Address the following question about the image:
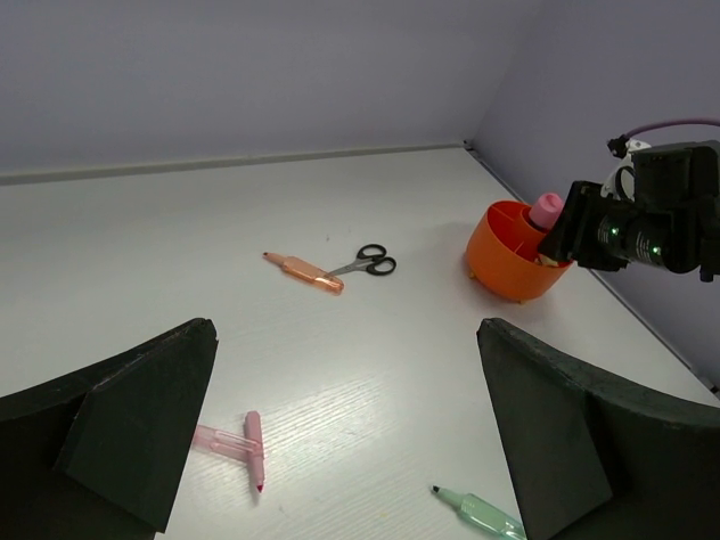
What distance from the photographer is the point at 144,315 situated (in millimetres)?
494

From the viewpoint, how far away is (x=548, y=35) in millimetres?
844

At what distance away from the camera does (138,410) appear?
0.100 m

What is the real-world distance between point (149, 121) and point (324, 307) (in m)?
0.374

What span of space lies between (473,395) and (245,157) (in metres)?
0.525

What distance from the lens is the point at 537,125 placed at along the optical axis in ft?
2.965

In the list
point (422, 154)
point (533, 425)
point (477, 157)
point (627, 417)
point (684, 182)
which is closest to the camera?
point (627, 417)

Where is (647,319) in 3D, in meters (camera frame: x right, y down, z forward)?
(0.518, 0.089, 0.790)

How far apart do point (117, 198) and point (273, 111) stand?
281 millimetres

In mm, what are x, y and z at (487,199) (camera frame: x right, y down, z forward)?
(248, -137, 871)

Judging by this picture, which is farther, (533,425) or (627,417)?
(533,425)

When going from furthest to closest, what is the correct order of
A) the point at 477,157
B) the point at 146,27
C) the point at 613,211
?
the point at 477,157, the point at 146,27, the point at 613,211

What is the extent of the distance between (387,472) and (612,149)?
0.445 metres

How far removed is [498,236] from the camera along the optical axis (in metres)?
0.688

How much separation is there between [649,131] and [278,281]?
2.151ft

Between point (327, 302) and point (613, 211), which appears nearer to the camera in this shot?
point (613, 211)

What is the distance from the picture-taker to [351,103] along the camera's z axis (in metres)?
0.801

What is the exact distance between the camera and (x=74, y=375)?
0.095m

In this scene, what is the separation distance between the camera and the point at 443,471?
0.469 metres

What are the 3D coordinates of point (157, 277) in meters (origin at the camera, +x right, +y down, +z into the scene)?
(-0.243, 0.009, 0.534)

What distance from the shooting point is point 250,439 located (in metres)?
0.425

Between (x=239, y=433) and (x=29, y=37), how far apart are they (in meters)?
0.500

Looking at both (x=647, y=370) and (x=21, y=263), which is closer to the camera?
(x=21, y=263)
